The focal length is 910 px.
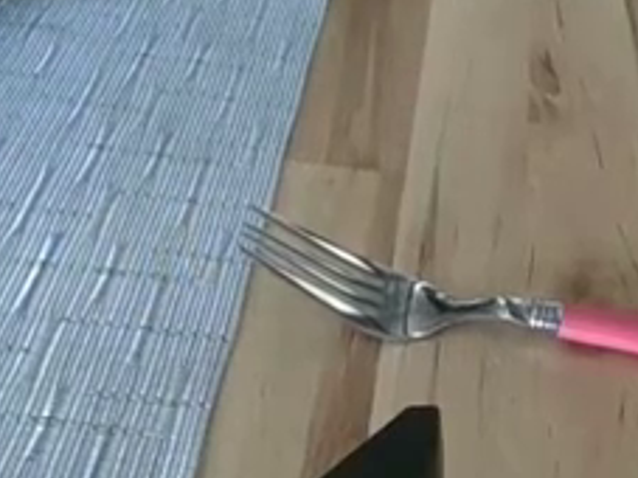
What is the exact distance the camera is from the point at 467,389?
10.47 inches

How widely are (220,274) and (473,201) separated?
0.301ft

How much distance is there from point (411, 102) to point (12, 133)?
0.144m

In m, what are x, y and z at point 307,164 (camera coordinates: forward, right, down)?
(0.335, -0.002, -0.026)

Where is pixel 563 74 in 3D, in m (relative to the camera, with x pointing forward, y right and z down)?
(0.375, 0.103, -0.069)

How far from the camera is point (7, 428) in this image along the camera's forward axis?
261 millimetres

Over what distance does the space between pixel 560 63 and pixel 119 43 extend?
0.587ft

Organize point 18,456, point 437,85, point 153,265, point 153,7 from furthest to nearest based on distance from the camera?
point 153,7
point 437,85
point 153,265
point 18,456

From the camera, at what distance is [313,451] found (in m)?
0.253

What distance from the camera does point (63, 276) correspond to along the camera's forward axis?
0.299m

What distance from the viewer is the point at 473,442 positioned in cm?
25.3

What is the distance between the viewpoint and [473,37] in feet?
1.285

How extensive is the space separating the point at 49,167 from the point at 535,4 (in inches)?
8.69

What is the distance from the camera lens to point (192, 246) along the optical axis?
0.308 meters

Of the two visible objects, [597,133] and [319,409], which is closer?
[319,409]

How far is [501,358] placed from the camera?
0.273m

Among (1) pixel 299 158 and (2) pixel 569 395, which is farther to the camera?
(1) pixel 299 158

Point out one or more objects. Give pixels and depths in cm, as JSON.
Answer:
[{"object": "fork", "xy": [546, 316], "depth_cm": 27.7}]
